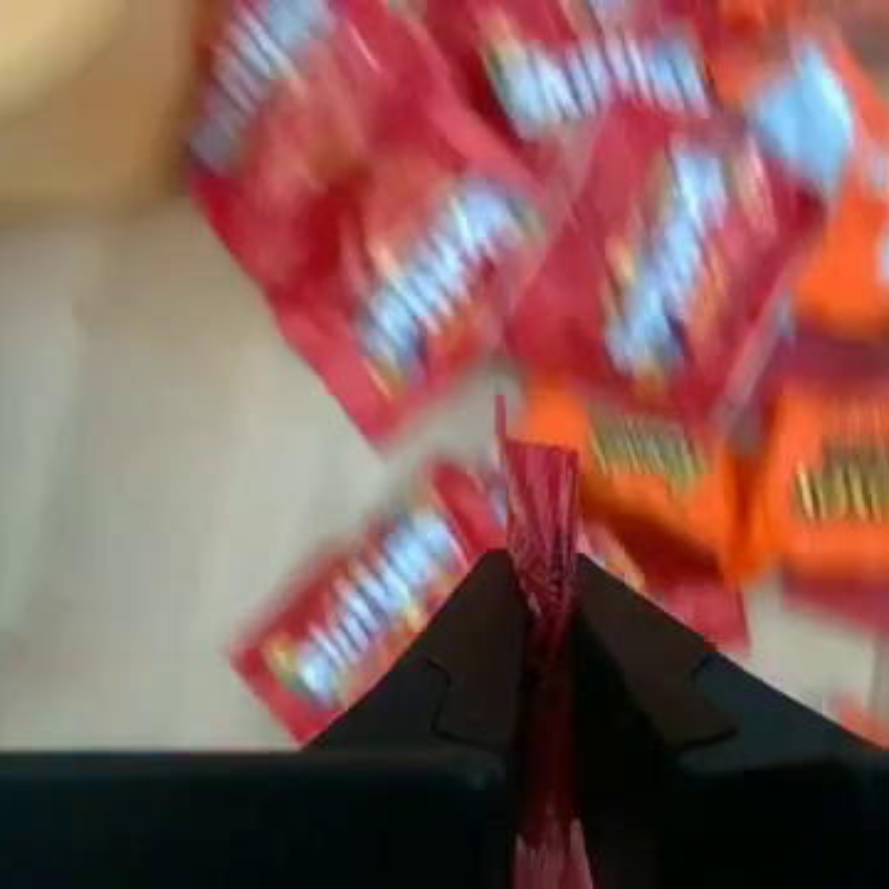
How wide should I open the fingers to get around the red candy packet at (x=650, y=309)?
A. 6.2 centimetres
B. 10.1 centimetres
A. 6.2 centimetres
